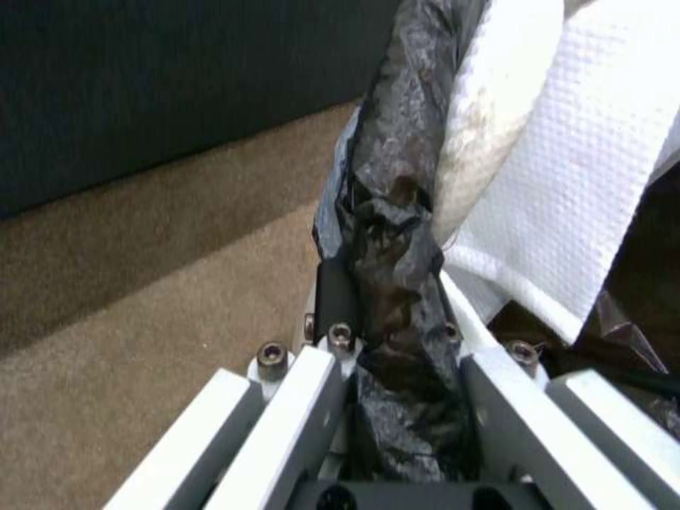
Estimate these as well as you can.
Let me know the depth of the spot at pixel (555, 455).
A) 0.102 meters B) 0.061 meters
B)
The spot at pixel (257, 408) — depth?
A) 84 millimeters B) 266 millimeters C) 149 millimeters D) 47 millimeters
A)
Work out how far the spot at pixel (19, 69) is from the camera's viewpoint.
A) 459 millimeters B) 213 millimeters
B)
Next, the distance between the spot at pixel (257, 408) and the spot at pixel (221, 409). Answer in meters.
0.011 meters
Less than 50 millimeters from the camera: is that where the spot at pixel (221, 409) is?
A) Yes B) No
B)
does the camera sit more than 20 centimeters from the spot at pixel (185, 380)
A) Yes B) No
A)
